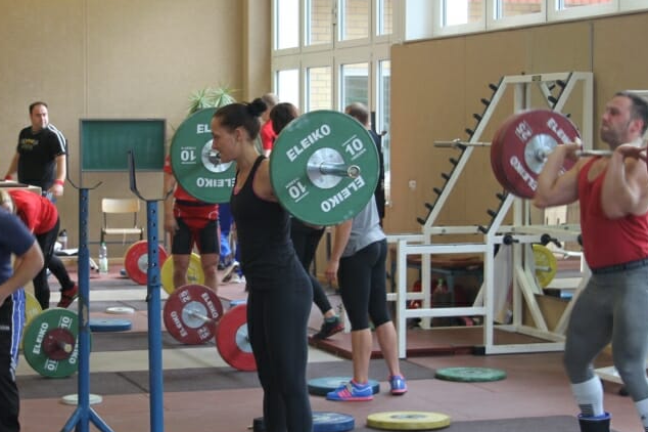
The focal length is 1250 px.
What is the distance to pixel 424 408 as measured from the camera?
593cm

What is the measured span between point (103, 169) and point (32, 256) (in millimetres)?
8365

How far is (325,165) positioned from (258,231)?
315mm

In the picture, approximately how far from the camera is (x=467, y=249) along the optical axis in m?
7.71

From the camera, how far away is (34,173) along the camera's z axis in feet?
32.6

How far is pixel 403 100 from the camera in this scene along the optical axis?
999 cm

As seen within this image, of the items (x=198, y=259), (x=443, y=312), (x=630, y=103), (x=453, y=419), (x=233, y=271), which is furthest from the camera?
(x=233, y=271)

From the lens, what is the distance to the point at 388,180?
11.0m

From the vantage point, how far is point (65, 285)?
326 inches

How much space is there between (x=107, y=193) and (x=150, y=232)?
29.7ft

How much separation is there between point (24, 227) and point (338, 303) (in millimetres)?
5008

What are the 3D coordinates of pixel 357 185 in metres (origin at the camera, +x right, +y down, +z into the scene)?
(0.11, -0.10, 4.21)

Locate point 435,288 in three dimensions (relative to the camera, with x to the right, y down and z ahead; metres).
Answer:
(0.79, 0.51, 8.86)

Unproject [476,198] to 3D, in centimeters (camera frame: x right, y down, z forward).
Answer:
(108, -13, 892)

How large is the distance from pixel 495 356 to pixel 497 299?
2.95 feet

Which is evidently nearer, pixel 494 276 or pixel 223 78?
pixel 494 276

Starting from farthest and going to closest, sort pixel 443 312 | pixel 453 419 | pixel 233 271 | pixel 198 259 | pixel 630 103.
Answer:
pixel 233 271 → pixel 198 259 → pixel 443 312 → pixel 453 419 → pixel 630 103

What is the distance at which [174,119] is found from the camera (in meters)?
13.1

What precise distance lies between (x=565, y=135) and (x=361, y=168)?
58.5 inches

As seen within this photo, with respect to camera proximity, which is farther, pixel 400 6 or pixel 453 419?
pixel 400 6

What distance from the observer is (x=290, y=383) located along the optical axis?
412 cm

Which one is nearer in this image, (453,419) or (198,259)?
(453,419)

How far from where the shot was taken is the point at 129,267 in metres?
9.70
